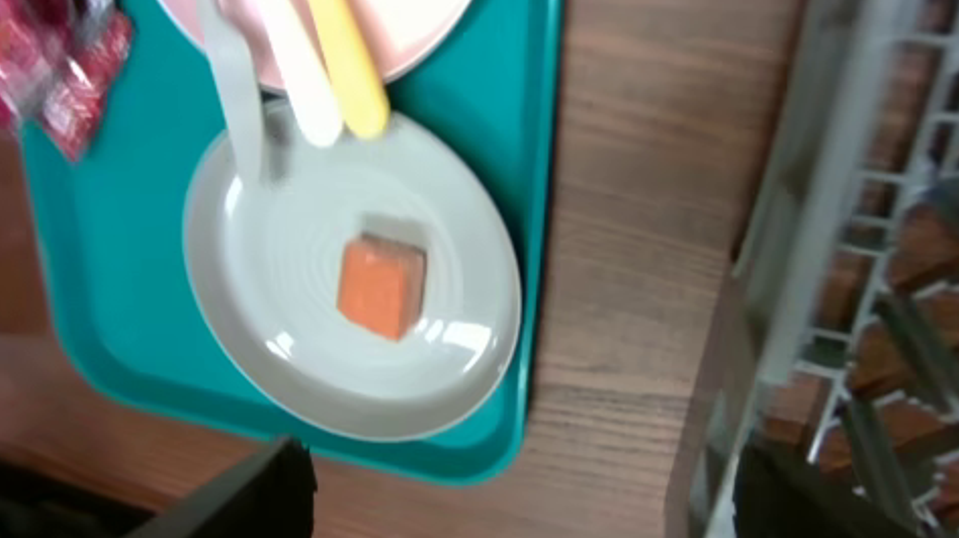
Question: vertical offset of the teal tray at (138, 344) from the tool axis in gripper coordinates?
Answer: 16.5 centimeters down

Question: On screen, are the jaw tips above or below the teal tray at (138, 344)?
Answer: below

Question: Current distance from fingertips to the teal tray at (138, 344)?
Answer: 40.1 centimeters

